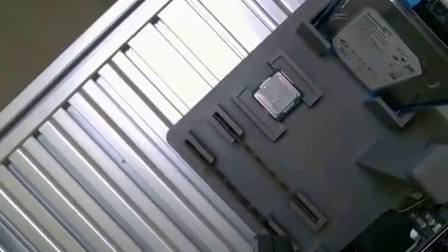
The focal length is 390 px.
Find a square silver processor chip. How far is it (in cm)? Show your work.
Pixel: (276, 94)
Opposite edges: (263, 81), (291, 108)
Apparent span = sqrt((291 - 263)**2 + (108 - 81)**2) = 39 px
True span ~ 3.6 cm
Depth = focal length * true span / apparent span = 390 * 3.6 / 39 = 36.0 cm
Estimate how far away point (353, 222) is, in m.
0.374
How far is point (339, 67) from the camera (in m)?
0.372
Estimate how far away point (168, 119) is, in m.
0.376
